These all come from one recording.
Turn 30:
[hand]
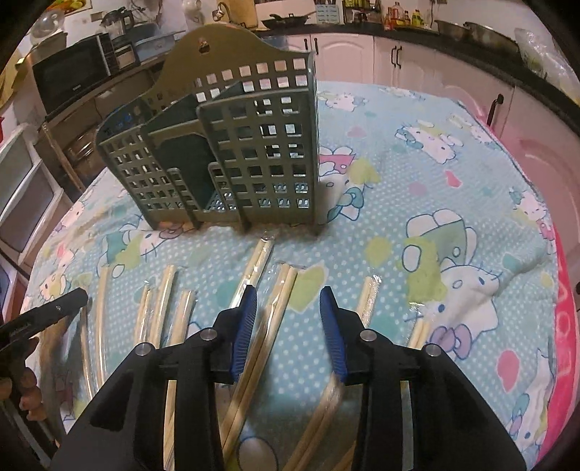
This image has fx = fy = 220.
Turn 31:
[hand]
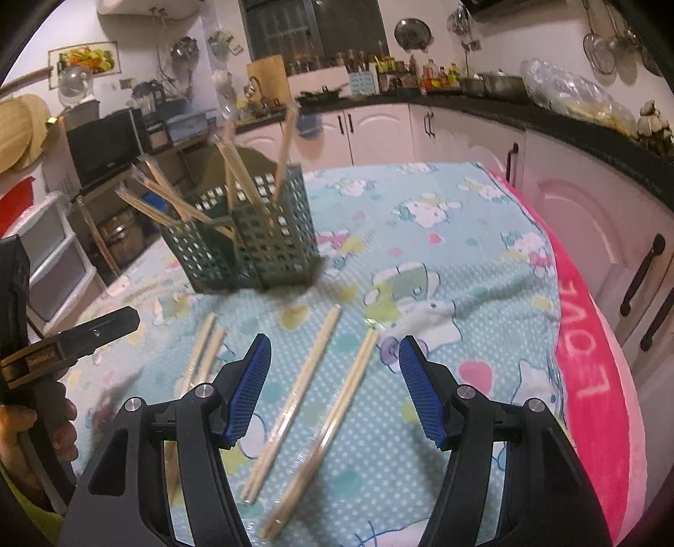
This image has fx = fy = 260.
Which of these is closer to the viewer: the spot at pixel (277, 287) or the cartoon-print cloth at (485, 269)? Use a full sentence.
When the spot at pixel (277, 287) and the cartoon-print cloth at (485, 269) are compared by distance to the camera, the closer is the cartoon-print cloth at (485, 269).
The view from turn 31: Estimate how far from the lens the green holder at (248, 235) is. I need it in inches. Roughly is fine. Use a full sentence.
The estimated depth of the green holder at (248, 235) from the camera is 10 inches.
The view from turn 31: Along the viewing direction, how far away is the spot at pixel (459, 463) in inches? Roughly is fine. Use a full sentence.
In camera coordinates, the spot at pixel (459, 463) has a depth of 2 inches.
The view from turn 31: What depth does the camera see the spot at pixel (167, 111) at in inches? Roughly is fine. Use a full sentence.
The spot at pixel (167, 111) sits 40 inches from the camera.
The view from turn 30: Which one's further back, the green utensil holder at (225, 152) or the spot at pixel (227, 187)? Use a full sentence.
Seen from the camera, of the green utensil holder at (225, 152) and the spot at pixel (227, 187) the further one is the spot at pixel (227, 187).
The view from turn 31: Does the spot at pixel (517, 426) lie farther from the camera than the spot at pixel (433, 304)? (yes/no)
no
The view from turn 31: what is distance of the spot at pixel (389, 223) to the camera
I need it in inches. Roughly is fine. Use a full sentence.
The spot at pixel (389, 223) has a depth from the camera of 14 inches.
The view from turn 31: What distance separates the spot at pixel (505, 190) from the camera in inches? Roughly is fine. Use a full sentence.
The range from the camera to the spot at pixel (505, 190) is 16 inches.
